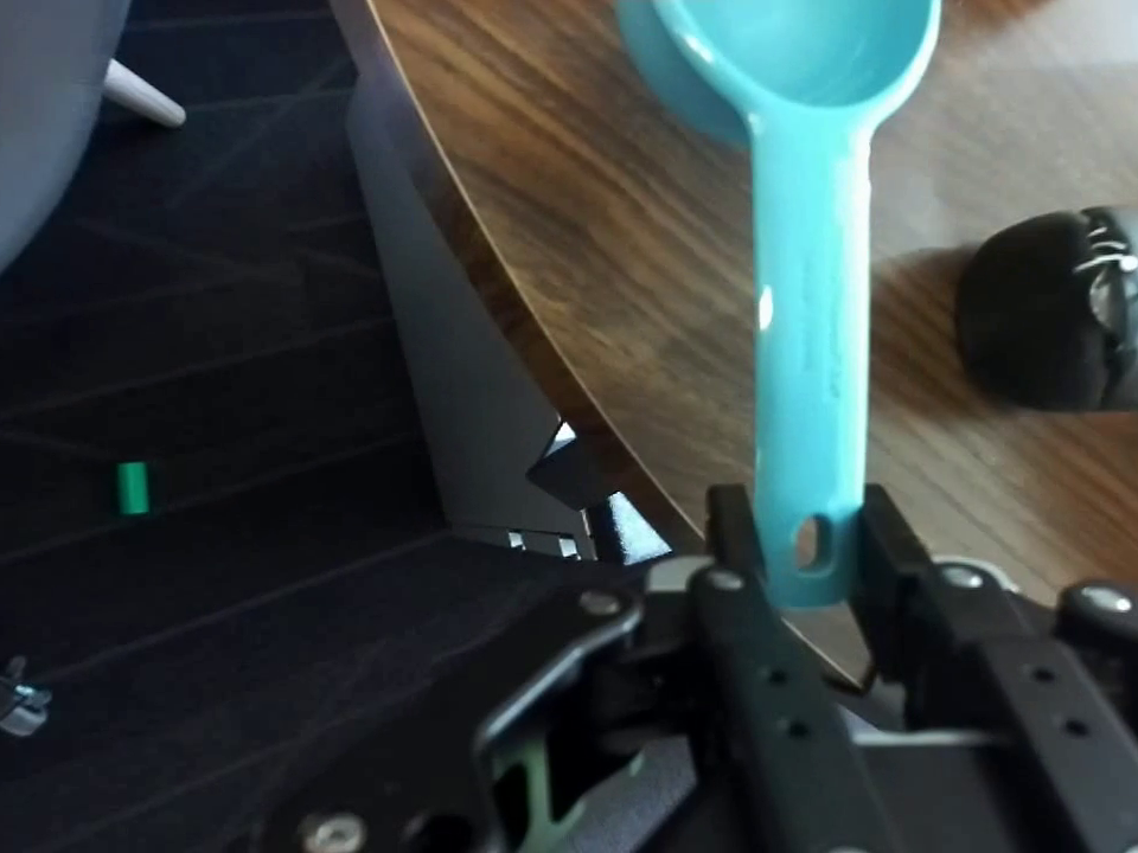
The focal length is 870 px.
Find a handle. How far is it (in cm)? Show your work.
Position in the image: (810, 158)
Edge pixels: (810, 123), (813, 605)
Size in pixels = sqrt((813 - 810)^2 + (605 - 123)^2) = 482 px
True size: about 8.6 cm
Distance = focal length * true size / size in pixels = 870 * 8.6 / 482 = 15.5 cm
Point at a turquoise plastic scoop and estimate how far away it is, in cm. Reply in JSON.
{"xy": [784, 72], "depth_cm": 16.6}
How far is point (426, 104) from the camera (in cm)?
18.0
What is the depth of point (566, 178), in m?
0.193
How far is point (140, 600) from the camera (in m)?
1.072
